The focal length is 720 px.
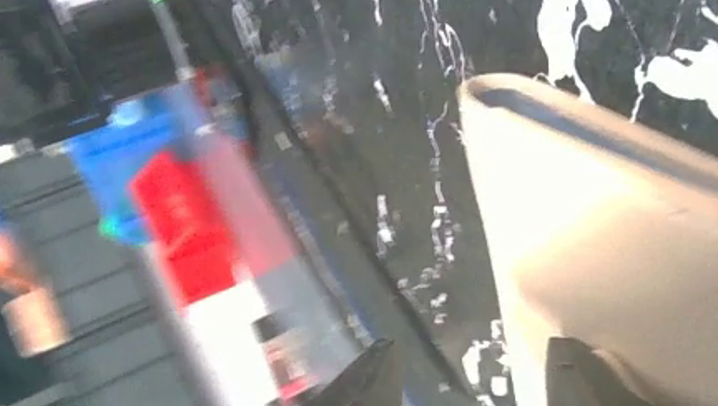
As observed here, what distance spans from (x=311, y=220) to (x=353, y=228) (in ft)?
0.227

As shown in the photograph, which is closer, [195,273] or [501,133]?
[501,133]

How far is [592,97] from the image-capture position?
0.124 metres

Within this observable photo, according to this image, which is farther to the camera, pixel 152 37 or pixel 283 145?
pixel 152 37

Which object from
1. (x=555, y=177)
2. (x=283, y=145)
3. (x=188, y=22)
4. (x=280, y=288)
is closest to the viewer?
(x=555, y=177)

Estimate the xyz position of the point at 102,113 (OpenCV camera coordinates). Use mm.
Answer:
(-152, -53, 474)

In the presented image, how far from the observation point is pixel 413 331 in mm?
327

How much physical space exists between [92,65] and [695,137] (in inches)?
16.72

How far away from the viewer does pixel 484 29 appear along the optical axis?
0.150 m

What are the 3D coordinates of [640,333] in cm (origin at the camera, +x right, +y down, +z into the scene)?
(4.7, 2.2, 11.3)

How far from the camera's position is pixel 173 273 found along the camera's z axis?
0.908 meters

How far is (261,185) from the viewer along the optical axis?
0.523m

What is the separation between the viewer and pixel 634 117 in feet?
0.378

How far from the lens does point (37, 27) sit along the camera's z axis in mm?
447

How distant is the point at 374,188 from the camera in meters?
0.272

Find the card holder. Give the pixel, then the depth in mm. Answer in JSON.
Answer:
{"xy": [642, 243], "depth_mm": 104}

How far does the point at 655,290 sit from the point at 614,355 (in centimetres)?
2.1

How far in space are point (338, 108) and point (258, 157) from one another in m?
0.218
